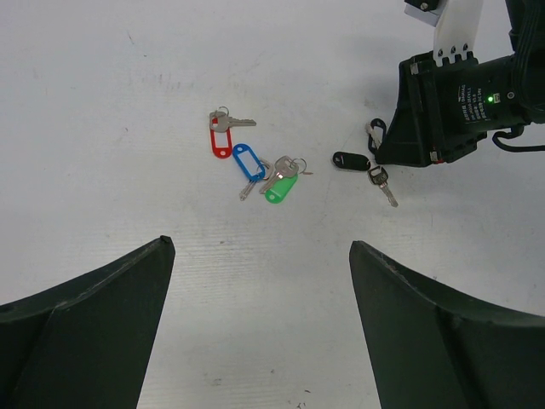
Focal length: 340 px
Relative to the gripper, is the red-tagged key at pixel (222, 145) on the right or the left in this photo?
left
Horizontally in the photo, is the path from the red-tagged key at pixel (222, 145) to the black-tagged key at pixel (345, 161) to the right or to the left?
right
is the green-tagged key at pixel (277, 193) too far away for the fingertips if they can only reach 40 centimeters? (Y/N)
N
